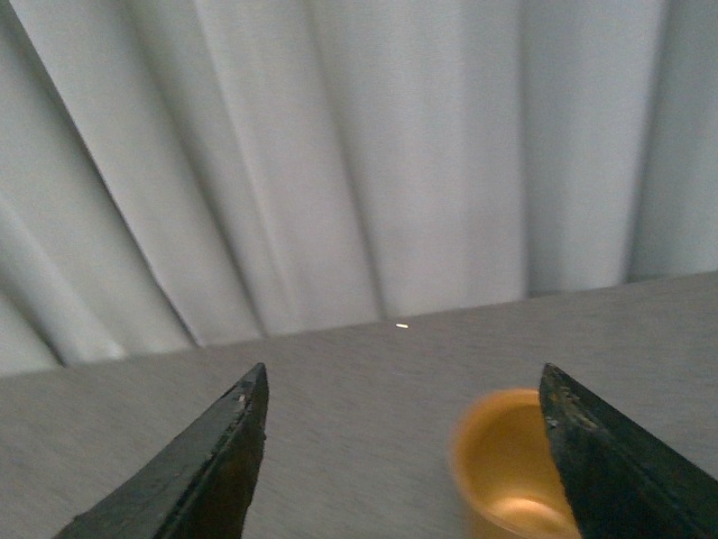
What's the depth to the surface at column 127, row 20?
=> Approx. 35.5 cm.
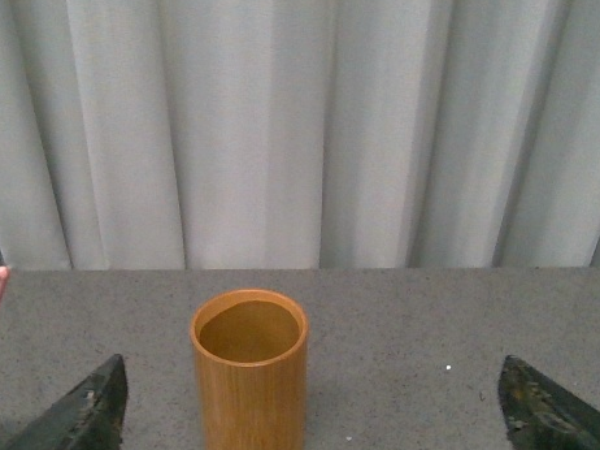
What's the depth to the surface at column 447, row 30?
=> Approx. 56.3 cm.
